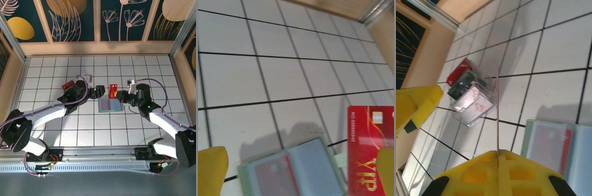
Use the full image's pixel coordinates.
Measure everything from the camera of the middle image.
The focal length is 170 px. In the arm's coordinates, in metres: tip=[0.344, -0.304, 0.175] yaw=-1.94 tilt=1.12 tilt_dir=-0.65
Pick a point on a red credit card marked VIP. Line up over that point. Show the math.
Red credit card marked VIP: at (375, 138)
Where the gripper would land: (235, 183)
Error right in the picture ≈ 0.085 m
Error up in the picture ≈ 0.029 m
Picture right, in the arm's axes = (cos(yaw), sin(yaw)) = (cos(-1.94), sin(-1.94)) = (-0.361, -0.933)
Picture up, in the arm's axes = (-sin(yaw), cos(yaw)) = (0.933, -0.361)
Move = error right · picture right + error up · picture up = 0.085 · (-0.361, -0.933) + 0.029 · (0.933, -0.361) = (-0.004, -0.090) m
Goal = tip + move = (0.344, -0.304) + (-0.004, -0.090) = (0.340, -0.394) m
Distance to move = √((-0.004)² + (-0.090)²) = 0.090 m
Lined up to begin with (within 0.02 m)? 0.090 ≥ 0.02, so no
